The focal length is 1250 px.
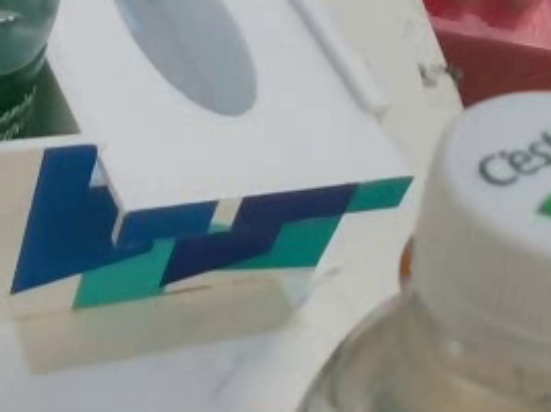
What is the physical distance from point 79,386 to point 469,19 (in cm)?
72.4

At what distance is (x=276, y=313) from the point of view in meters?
0.44

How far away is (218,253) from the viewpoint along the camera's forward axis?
16.53 inches

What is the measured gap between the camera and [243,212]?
36.9 centimetres

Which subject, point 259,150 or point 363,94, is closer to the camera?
point 259,150

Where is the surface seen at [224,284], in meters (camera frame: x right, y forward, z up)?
(-0.018, 0.439, -0.028)

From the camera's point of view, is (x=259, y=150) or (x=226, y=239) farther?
(x=226, y=239)

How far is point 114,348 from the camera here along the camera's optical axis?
0.41 meters

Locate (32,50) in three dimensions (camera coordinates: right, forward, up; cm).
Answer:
(-6.5, 33.7, 4.2)

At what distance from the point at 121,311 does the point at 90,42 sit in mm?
92

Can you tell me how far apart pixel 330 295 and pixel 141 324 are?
74mm

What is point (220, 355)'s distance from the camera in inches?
16.43

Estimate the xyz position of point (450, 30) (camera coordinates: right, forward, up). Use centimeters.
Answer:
(14.1, 103.6, 14.2)

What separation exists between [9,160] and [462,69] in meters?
0.77

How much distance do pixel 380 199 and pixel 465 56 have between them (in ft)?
2.23

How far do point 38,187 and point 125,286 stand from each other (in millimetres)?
68

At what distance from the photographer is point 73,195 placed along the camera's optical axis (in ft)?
1.20

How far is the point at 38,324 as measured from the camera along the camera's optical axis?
1.323 ft

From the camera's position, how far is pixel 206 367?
1.352 feet

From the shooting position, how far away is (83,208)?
37.2 centimetres
